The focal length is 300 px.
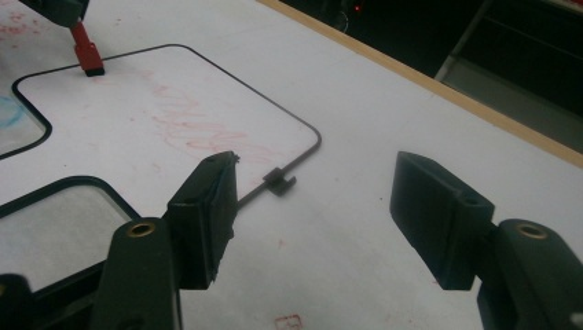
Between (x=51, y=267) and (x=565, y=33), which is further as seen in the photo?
(x=565, y=33)

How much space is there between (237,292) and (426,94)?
0.34 metres

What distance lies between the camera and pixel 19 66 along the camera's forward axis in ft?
0.80

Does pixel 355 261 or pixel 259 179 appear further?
pixel 259 179

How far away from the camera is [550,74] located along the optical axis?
1277 mm

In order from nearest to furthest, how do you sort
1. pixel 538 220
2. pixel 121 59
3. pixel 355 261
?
pixel 355 261, pixel 538 220, pixel 121 59

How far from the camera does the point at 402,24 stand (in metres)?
1.57

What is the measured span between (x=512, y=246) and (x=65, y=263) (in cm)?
18.2

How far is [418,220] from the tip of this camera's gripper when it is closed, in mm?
39

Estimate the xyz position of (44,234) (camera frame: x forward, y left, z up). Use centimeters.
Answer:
(15.5, 12.8, -3.6)

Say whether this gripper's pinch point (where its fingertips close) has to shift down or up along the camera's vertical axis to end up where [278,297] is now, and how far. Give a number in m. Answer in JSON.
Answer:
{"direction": "down", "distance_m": 0.065}

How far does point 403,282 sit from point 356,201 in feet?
0.21

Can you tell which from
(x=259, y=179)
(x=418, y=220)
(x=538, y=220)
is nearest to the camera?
(x=418, y=220)

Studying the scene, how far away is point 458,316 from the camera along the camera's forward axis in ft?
0.57

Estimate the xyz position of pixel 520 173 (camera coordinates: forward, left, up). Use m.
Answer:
(0.300, -0.232, -0.009)

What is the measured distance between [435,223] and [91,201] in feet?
0.59

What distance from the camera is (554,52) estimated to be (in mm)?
1237

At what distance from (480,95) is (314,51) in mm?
1418

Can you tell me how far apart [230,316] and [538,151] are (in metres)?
0.38

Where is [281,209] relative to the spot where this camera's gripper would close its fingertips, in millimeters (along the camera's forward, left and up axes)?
(89, 15, -24)

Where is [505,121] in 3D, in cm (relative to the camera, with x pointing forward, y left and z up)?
(40.5, -29.3, 5.9)

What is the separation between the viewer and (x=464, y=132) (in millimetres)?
329

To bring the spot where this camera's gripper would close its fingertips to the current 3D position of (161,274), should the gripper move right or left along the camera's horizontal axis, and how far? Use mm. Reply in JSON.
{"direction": "left", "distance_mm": 33}

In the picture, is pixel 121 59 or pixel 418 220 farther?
pixel 121 59

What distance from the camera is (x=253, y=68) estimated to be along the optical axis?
329 millimetres

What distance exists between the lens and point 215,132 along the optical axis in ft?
0.77

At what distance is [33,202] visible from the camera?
0.540 ft
